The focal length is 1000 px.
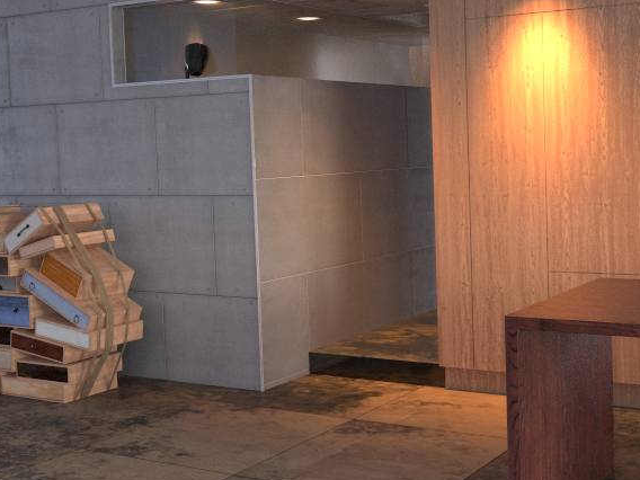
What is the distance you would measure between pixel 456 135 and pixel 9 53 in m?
3.76

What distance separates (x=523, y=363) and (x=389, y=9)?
4536 mm

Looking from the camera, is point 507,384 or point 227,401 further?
point 227,401

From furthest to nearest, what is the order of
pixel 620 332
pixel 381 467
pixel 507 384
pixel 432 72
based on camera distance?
pixel 432 72 > pixel 381 467 > pixel 507 384 > pixel 620 332

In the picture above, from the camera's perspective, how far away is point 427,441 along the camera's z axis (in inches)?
219

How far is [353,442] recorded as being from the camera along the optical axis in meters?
5.62

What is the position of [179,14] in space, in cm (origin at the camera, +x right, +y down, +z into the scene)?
(-99, -160, 716)

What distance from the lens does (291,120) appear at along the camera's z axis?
7.10m

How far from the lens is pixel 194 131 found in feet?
23.1

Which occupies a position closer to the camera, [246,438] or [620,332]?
[620,332]

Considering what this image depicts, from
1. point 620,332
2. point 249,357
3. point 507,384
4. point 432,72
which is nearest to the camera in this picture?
point 620,332

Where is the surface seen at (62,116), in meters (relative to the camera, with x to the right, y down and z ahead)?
(-1.93, -0.94, 7.77)

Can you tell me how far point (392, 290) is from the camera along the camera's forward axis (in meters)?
8.30

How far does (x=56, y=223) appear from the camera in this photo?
272 inches

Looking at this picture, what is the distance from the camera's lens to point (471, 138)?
635 centimetres

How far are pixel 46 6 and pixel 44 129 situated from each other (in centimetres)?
93

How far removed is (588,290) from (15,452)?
335 centimetres

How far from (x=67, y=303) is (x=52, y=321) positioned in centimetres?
20

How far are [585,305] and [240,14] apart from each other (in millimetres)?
3793

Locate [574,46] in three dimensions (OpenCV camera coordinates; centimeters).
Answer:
(154, -117, 589)

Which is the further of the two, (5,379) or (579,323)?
(5,379)

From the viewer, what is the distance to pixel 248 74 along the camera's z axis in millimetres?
6718

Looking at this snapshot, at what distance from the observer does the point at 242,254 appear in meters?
6.90
